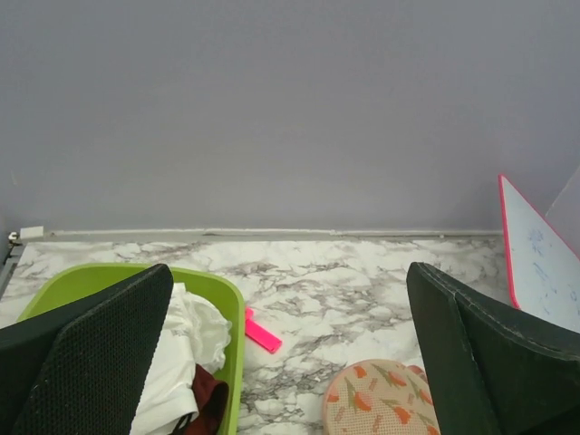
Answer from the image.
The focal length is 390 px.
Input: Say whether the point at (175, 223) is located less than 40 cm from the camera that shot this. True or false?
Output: false
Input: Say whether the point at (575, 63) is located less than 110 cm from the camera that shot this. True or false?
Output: true
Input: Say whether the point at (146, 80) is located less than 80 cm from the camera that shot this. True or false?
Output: true
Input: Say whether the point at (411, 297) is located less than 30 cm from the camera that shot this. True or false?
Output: true
